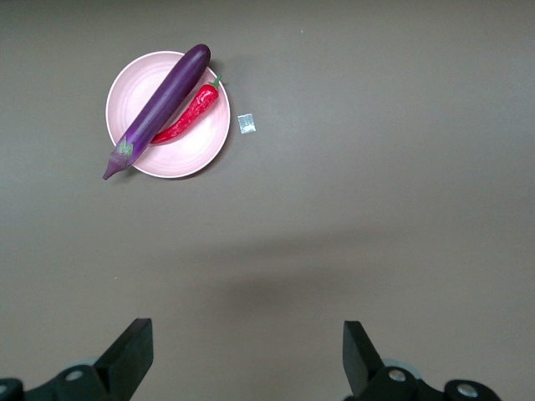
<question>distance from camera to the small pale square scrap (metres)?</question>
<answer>0.535 m</answer>
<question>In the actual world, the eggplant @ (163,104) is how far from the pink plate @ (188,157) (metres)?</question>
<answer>0.092 m</answer>
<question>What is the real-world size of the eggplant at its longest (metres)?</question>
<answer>0.258 m</answer>
